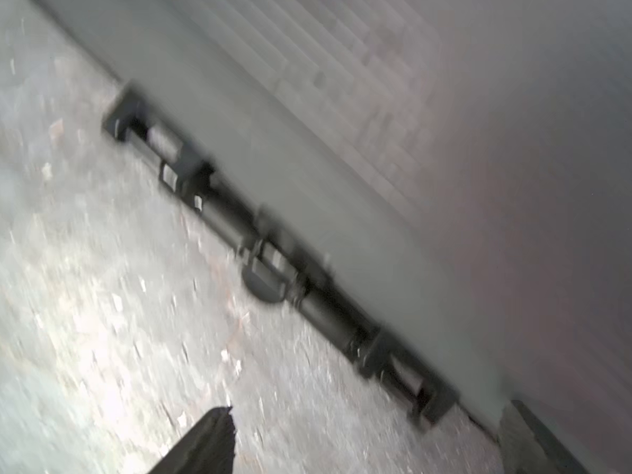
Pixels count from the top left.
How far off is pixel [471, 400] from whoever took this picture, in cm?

12.4 cm

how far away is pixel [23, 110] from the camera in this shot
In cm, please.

18.6 cm

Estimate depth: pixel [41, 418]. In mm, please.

169 mm

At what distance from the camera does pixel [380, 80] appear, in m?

0.129 m

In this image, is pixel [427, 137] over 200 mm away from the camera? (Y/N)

N

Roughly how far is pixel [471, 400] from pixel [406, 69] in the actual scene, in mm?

116 mm

